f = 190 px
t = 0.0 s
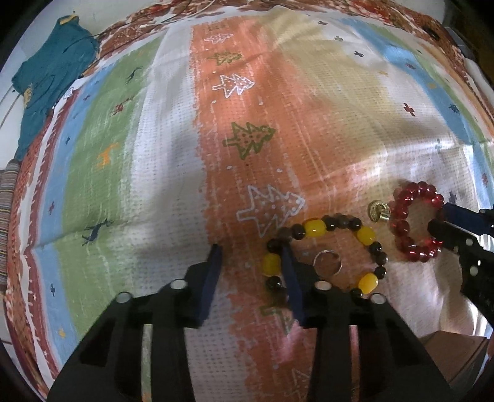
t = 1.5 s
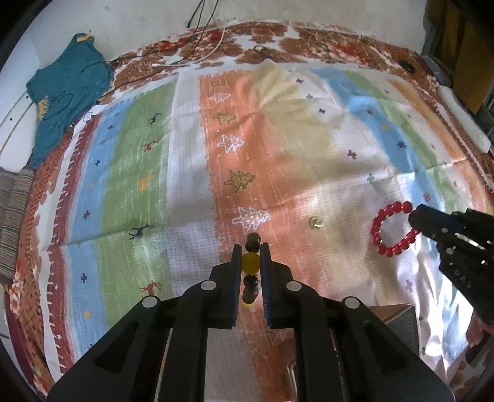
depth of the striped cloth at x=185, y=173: 261 mm
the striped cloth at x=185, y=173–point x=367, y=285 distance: 290 mm
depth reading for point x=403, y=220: 220 mm
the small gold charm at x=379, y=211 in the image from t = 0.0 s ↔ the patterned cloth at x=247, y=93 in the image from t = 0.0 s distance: 152 mm
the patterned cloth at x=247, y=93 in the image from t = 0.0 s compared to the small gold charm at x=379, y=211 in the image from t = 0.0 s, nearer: The small gold charm
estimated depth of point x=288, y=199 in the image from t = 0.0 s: 115 mm
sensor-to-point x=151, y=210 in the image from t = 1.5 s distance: 233 mm
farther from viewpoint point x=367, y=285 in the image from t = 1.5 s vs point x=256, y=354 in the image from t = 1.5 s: Point x=367, y=285 in the image from t = 1.5 s
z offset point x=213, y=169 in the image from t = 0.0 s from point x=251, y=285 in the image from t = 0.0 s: 25 mm
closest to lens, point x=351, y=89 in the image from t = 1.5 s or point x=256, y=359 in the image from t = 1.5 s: Point x=256, y=359 in the image from t = 1.5 s
